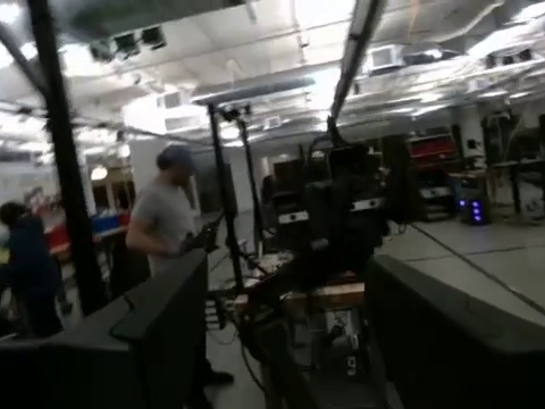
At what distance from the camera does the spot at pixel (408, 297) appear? 8.1 cm
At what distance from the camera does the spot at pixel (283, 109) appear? 550.4 cm
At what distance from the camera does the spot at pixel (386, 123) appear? 571.3 cm
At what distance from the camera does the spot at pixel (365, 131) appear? 574.8 cm
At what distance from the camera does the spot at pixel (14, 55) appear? 54.0 cm
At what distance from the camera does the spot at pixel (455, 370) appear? 6.7 cm
